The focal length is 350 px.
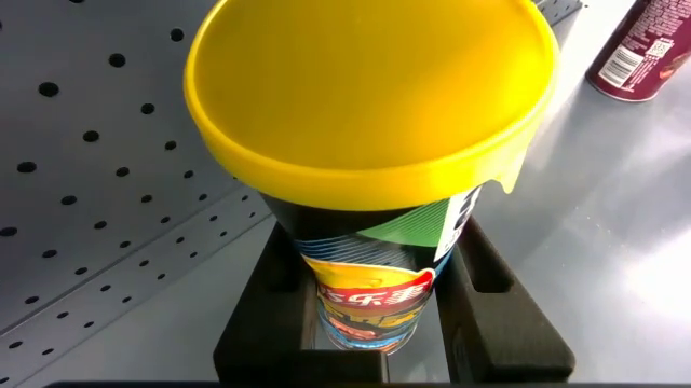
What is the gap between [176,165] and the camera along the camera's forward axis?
18.7 centimetres

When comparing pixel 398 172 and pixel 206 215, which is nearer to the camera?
pixel 398 172

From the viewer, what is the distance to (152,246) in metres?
0.217

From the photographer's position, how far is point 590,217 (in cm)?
27.5

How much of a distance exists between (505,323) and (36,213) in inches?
7.44

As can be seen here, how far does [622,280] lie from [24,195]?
0.347m

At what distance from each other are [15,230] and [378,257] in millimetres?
174

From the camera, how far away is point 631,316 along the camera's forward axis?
231mm

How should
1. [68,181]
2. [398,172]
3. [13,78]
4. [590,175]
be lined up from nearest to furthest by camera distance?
1. [398,172]
2. [13,78]
3. [68,181]
4. [590,175]

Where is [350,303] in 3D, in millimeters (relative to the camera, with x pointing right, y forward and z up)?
(1, 88, -25)

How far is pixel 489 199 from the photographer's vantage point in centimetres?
28.5

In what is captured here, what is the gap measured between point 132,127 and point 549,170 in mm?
308

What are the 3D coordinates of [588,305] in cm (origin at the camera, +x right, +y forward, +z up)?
(16.3, 23.6, -7.0)

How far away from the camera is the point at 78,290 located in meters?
0.201

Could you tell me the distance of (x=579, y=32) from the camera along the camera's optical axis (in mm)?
421

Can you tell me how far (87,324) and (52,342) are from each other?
0.061ft

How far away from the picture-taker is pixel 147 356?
8.92 inches

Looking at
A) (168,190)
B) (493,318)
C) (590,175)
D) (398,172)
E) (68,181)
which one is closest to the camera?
(398,172)

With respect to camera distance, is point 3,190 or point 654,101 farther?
point 654,101

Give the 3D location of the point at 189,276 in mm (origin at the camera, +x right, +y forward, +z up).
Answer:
(-115, 257, -55)

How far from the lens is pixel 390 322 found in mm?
98

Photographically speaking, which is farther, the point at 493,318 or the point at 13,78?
the point at 13,78

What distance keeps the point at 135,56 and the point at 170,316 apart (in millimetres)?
176
